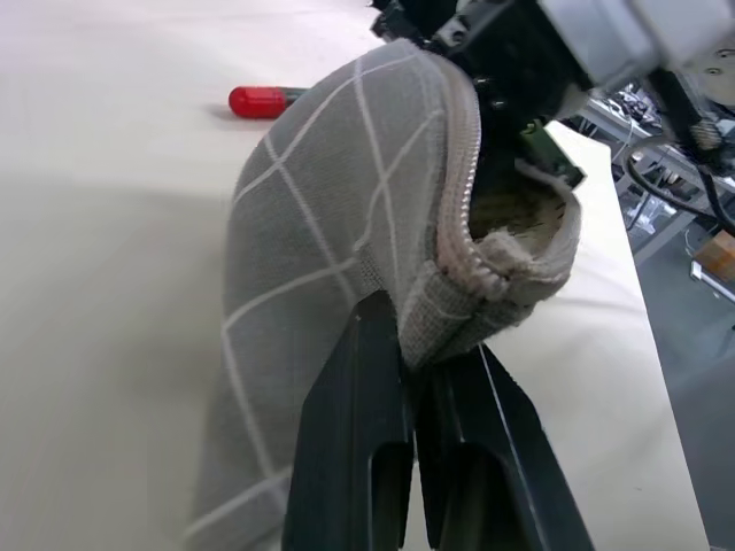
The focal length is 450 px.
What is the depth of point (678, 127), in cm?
12.8
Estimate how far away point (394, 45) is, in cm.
12.0
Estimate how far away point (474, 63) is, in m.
0.12
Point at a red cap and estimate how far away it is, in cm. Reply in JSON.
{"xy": [250, 102], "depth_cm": 26.3}
